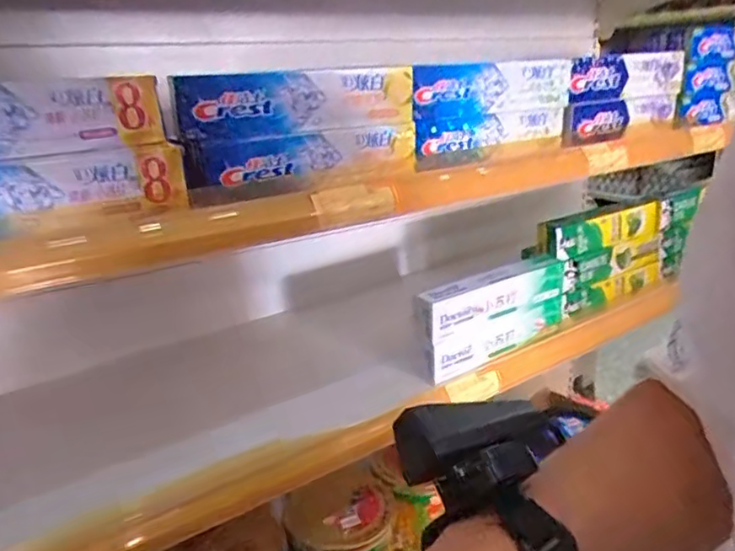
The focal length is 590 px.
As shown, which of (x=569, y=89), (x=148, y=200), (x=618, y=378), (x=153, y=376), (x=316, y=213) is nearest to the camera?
(x=148, y=200)

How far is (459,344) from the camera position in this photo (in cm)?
74.5

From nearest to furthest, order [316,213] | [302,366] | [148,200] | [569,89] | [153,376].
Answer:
[148,200], [316,213], [569,89], [153,376], [302,366]

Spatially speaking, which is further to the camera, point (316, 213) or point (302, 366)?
point (302, 366)

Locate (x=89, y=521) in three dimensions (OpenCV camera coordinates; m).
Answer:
(-0.256, 0.228, 0.545)

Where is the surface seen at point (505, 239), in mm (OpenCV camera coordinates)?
(290, -75, 1233)

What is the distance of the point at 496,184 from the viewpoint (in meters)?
0.709

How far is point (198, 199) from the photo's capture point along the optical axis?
0.510 metres

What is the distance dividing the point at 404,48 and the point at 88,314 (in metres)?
0.677

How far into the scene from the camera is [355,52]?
96.6 centimetres

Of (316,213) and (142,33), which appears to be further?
(142,33)

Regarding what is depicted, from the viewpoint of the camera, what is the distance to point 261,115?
55.3 centimetres

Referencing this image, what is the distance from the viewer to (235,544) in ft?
2.212

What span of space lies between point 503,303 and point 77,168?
52.4 cm

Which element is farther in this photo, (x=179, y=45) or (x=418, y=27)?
(x=418, y=27)

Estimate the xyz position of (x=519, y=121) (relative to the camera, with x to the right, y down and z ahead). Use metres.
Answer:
(0.185, -0.187, 0.711)

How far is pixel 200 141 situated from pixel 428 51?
68.0cm

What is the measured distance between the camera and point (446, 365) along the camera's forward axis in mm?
742

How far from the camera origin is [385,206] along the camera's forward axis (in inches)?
23.74

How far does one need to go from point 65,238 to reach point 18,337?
0.402m

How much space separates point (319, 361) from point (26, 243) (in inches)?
24.73

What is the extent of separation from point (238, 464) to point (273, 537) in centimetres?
14.0

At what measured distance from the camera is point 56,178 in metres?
0.444
